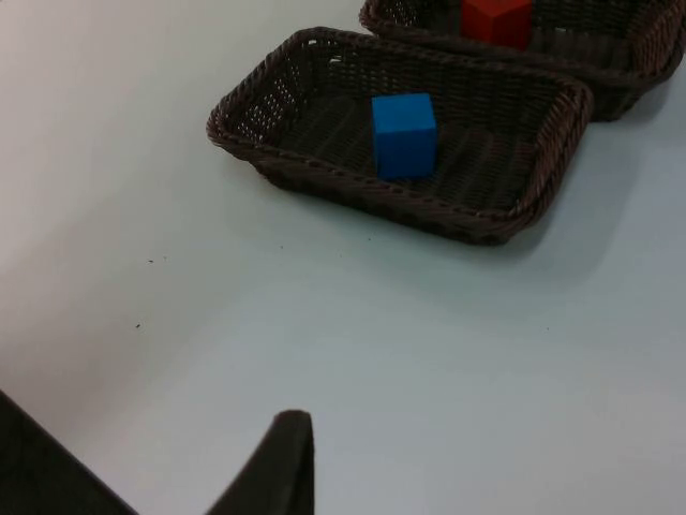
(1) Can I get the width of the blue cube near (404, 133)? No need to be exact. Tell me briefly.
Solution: roughly 5 cm
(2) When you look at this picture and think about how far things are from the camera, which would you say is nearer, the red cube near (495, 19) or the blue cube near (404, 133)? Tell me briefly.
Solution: Closer: the blue cube
